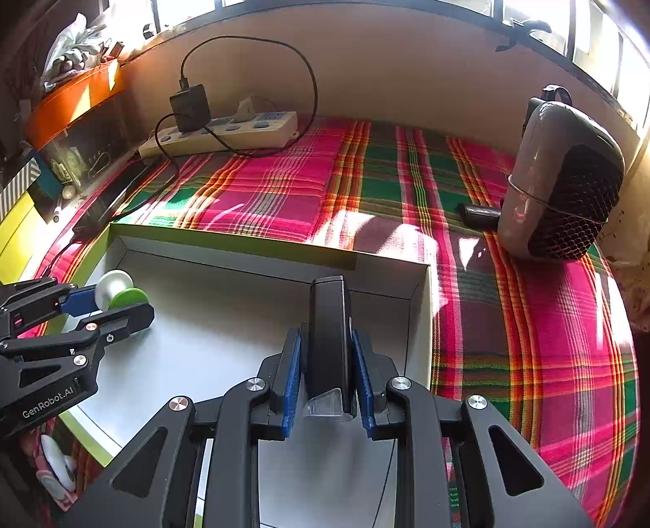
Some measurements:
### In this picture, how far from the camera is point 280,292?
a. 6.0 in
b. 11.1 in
a. 6.0 in

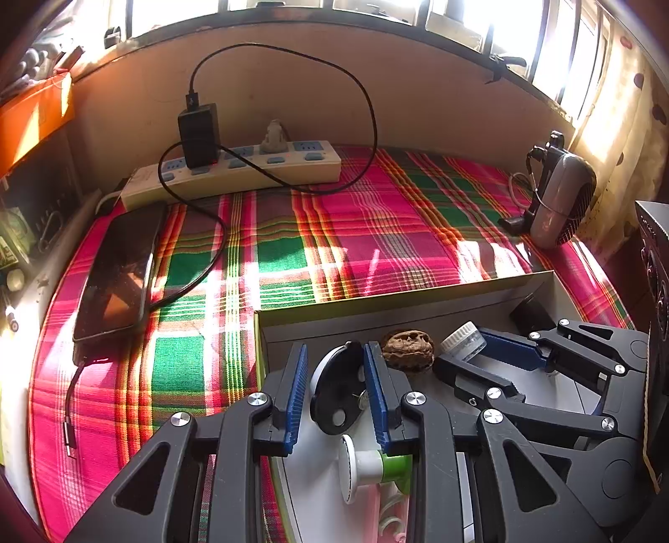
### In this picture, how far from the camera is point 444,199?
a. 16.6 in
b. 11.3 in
b. 11.3 in

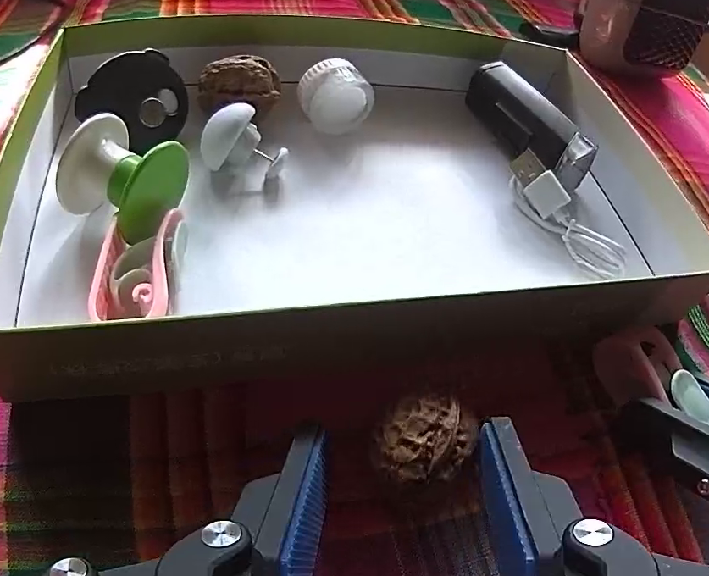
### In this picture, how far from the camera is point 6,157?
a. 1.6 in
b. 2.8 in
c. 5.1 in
c. 5.1 in

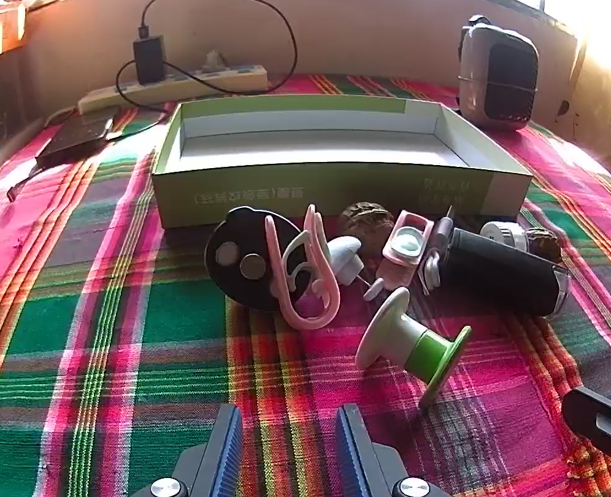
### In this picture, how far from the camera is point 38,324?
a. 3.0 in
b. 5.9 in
b. 5.9 in

